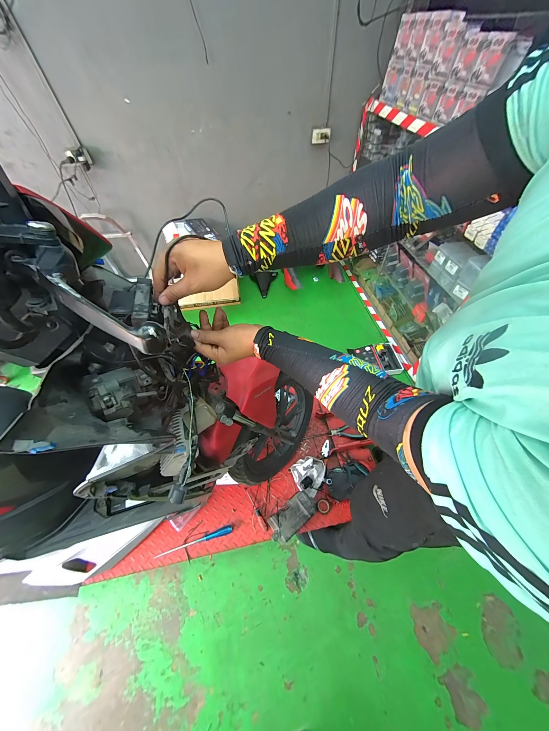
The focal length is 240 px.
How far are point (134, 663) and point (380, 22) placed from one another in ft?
10.19

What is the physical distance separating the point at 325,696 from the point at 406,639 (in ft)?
1.14

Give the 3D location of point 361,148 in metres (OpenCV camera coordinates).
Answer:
(0.584, -1.459, 1.591)

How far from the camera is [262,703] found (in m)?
0.81

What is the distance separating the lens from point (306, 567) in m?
1.01

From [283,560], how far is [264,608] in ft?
0.54

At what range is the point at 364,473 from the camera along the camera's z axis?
101.3 centimetres

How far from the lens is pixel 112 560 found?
88.8 cm

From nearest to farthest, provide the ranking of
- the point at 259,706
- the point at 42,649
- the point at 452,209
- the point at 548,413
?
the point at 548,413, the point at 452,209, the point at 259,706, the point at 42,649

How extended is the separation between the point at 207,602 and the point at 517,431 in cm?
129.2

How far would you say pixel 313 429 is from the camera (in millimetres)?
1176

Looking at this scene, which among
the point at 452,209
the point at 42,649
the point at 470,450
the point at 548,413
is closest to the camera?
the point at 548,413

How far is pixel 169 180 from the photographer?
166.4 cm

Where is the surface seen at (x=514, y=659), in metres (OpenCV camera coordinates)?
(0.858, 1.055, 0.850)

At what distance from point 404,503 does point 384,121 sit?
199.6 cm

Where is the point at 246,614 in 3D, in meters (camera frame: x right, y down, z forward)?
(-0.108, 0.968, 0.922)

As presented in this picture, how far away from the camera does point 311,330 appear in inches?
76.78

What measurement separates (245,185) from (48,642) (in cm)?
267.3

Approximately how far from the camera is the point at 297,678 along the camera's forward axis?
0.84 meters

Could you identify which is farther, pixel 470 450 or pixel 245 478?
pixel 245 478

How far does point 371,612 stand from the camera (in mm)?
929

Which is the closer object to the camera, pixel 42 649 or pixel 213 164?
pixel 42 649
